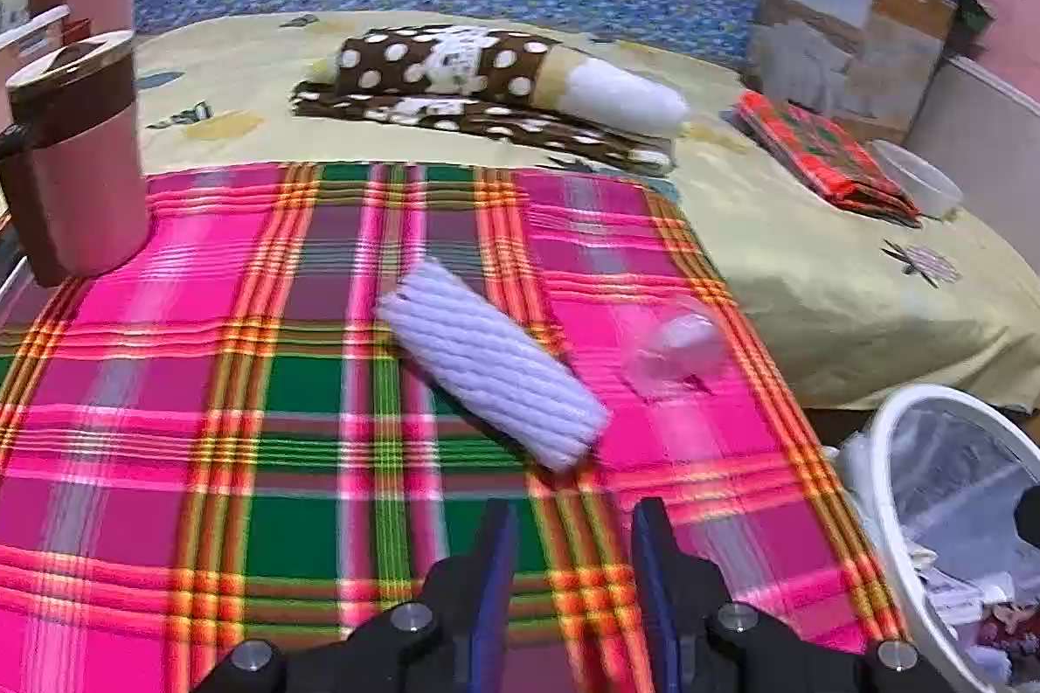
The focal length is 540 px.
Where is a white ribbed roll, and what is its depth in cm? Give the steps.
Position in the image: (490, 370)
Edge pixels: (461, 407), (524, 328)
Apparent size = √((524 - 461)² + (407 - 328)²) = 101 px
Actual size ≈ 4.0 cm
Depth = focal length · actual size / apparent size = 540 · 4.0 / 101 = 21.4 cm
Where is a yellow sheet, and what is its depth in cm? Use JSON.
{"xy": [795, 262], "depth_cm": 55.8}
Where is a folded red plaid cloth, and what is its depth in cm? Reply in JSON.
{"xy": [824, 154], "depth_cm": 78.9}
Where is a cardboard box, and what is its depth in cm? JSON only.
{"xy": [849, 27], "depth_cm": 84.1}
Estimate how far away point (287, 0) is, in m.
0.898
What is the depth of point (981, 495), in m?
0.333
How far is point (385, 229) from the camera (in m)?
0.305
